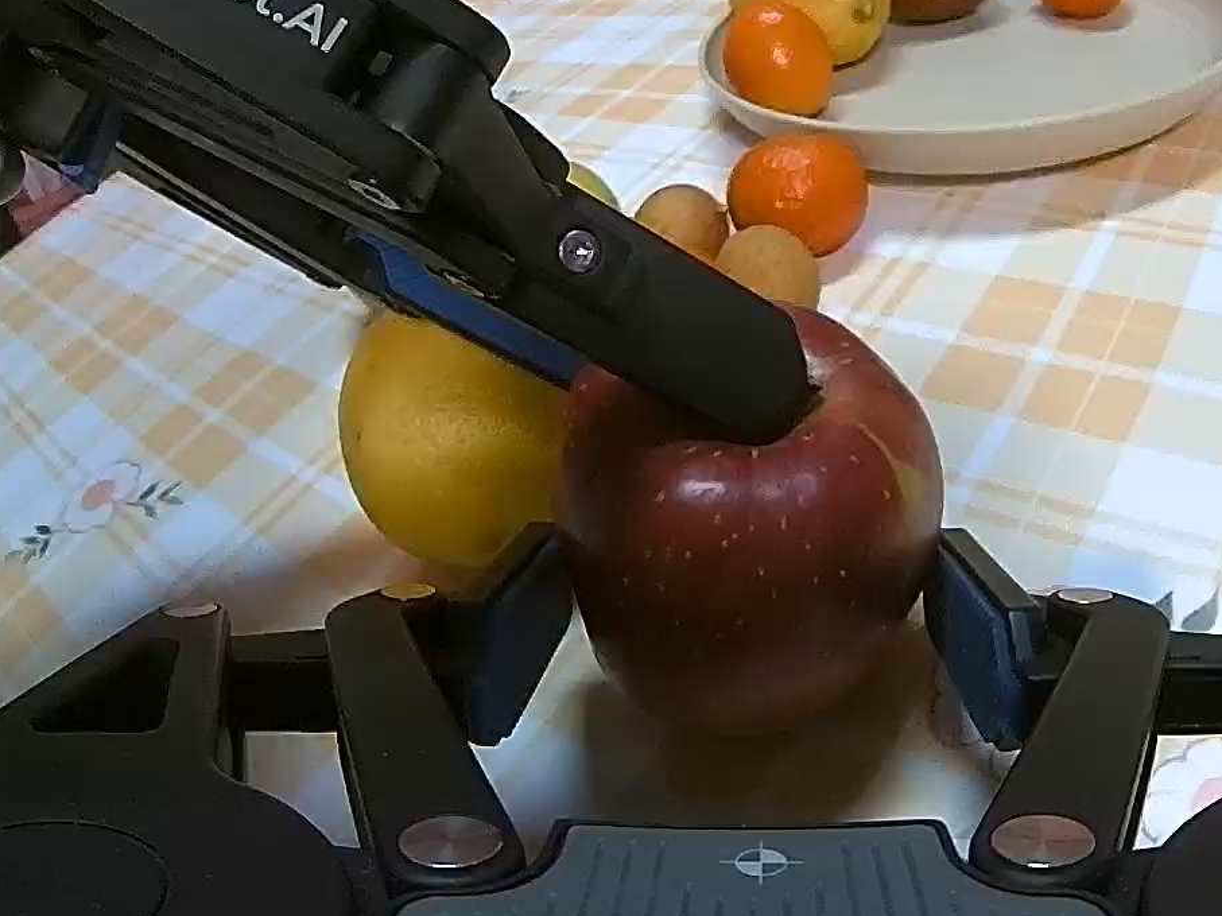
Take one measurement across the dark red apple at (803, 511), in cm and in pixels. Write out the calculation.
Actual span ≈ 5.0 cm
Endpoints: (576, 588), (940, 466)
Span in pixels = √((940 − 576)² + (588 − 466)²) = 384 px
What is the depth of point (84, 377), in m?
0.314
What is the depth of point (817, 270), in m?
0.248
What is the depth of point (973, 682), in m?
0.107
